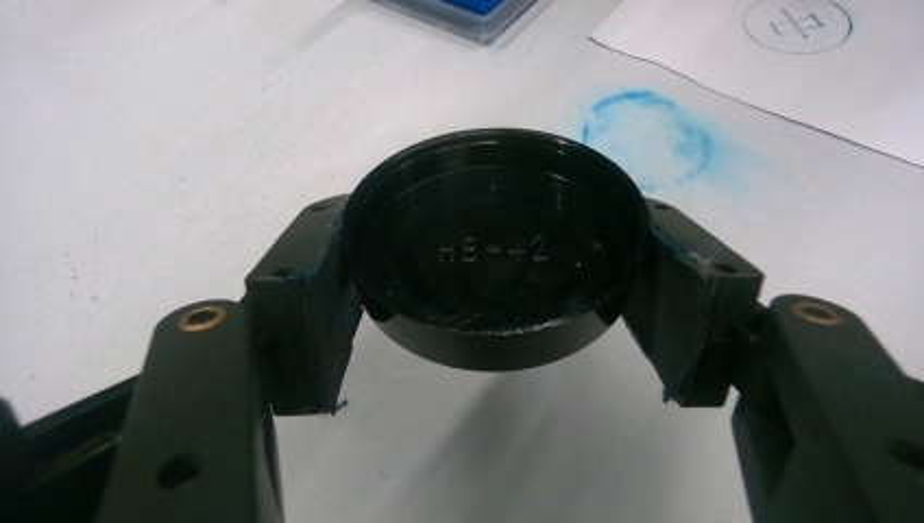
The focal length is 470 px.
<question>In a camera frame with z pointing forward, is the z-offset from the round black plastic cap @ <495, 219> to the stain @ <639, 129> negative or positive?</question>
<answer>positive</answer>
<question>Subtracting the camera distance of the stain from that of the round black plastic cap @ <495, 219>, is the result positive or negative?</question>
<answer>negative</answer>
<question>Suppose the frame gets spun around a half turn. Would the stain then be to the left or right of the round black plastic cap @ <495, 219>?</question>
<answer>left</answer>
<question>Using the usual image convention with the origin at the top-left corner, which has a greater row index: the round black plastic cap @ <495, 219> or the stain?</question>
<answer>the round black plastic cap</answer>
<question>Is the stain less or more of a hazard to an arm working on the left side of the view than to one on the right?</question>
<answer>less</answer>
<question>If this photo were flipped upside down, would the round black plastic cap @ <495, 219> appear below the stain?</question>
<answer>no</answer>
